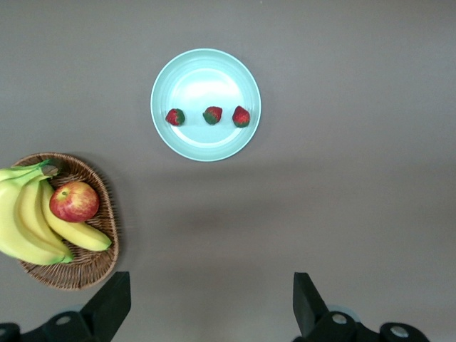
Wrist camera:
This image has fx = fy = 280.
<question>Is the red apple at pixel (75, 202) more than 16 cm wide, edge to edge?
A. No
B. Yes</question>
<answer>A</answer>
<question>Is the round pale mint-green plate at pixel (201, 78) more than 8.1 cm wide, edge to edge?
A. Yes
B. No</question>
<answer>A</answer>
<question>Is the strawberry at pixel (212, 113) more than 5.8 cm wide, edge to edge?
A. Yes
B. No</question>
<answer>B</answer>
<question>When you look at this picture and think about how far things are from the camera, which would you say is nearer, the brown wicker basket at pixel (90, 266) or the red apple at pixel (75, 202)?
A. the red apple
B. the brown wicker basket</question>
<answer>A</answer>
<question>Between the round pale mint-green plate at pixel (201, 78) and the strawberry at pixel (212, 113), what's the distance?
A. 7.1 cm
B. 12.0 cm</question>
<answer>A</answer>
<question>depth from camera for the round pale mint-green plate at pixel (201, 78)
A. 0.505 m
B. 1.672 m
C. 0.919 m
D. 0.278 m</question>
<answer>A</answer>
